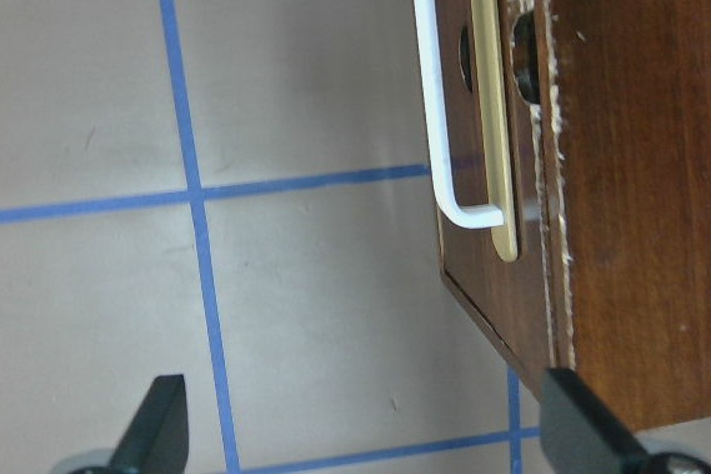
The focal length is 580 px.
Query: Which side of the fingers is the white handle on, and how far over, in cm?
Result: right 5.6
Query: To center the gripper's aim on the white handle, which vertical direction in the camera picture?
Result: up
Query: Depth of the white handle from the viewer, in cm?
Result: 29.4
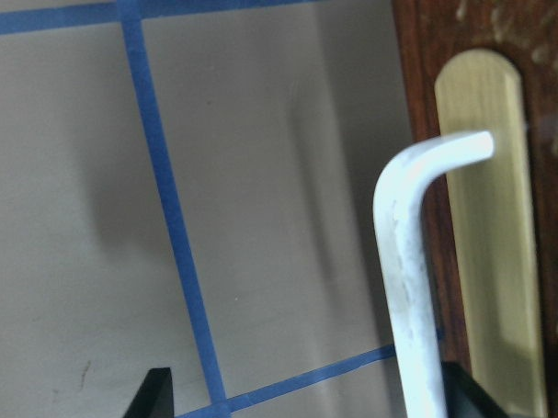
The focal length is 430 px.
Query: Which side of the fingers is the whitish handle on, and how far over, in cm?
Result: right 3.0
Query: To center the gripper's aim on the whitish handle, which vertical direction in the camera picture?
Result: up
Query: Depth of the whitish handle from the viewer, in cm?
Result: 13.0
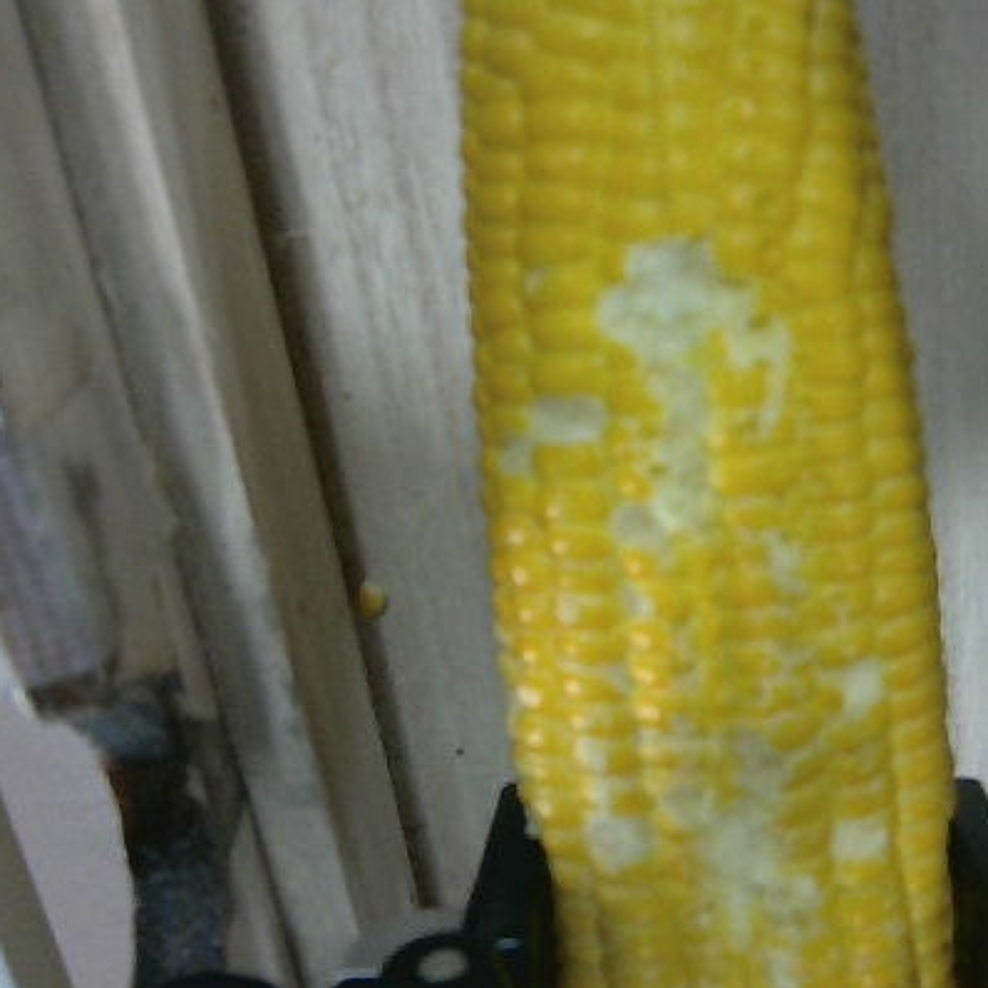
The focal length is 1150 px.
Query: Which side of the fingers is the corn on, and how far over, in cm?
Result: left 0.7
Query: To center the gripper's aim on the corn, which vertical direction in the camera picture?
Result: up
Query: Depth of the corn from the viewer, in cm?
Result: 11.6
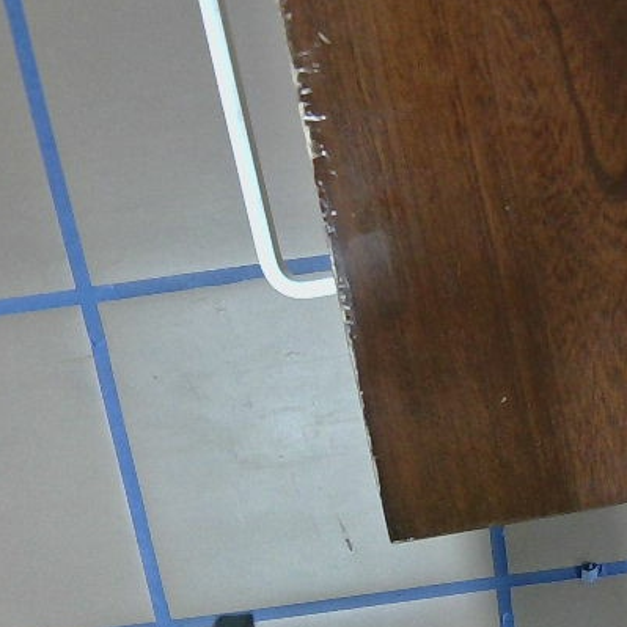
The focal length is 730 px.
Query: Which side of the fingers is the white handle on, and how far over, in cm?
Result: left 8.4
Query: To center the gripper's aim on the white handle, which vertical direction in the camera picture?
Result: up
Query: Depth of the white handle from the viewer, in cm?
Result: 31.4
